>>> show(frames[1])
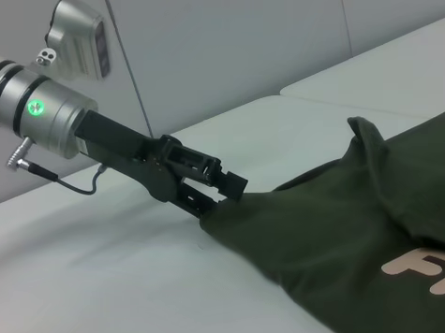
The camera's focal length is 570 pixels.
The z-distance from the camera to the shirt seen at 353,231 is 17.2 inches.
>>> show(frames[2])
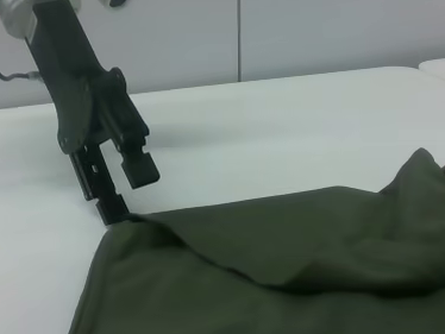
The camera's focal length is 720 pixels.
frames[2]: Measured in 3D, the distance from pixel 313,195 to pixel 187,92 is 13.4 inches.
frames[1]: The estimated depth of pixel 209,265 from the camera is 18.3 inches.
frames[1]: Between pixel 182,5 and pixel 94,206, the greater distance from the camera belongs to pixel 182,5.
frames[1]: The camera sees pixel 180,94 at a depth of 34.3 inches.
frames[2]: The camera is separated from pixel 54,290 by 16.9 inches.
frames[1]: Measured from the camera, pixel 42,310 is 18.6 inches away.
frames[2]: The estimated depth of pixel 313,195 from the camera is 20.1 inches.
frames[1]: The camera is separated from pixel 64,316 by 17.9 inches.
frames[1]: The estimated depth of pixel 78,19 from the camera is 20.5 inches.
